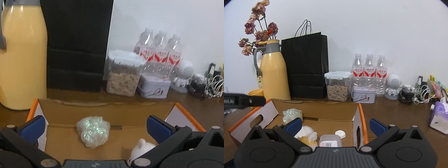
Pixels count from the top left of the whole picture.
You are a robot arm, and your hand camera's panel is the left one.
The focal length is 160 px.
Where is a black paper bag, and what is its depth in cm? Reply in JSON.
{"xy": [78, 37], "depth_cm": 45.8}
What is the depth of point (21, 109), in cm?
36.3
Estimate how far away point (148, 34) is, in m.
0.55
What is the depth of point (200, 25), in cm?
57.8
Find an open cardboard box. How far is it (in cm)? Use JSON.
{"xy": [106, 109], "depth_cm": 33.3}
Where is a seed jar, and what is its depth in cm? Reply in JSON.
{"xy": [123, 73], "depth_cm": 48.9}
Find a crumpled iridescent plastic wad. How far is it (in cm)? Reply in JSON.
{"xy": [93, 131], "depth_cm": 27.7}
